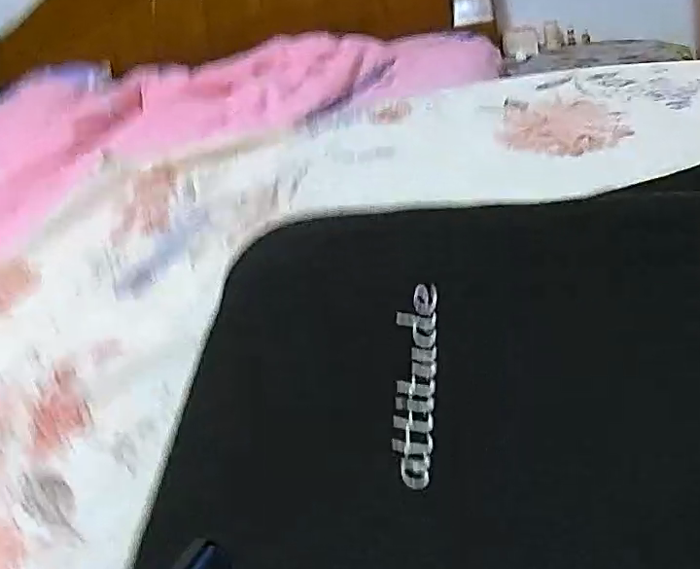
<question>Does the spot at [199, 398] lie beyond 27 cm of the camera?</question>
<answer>no</answer>
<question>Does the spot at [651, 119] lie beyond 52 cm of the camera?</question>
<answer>no</answer>
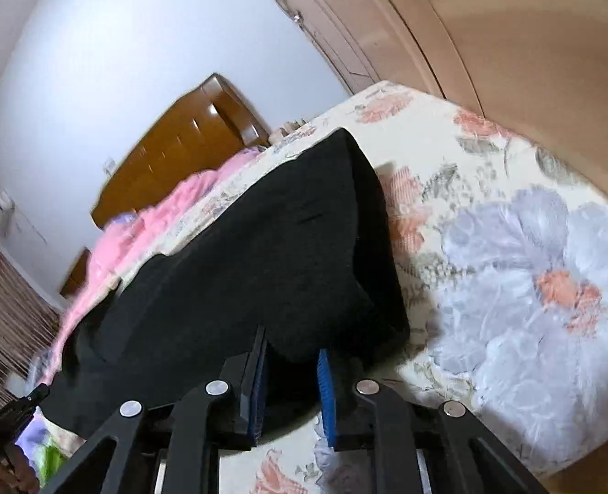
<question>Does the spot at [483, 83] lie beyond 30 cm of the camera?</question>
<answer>no</answer>
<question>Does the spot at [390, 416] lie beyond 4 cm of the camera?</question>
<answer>yes</answer>
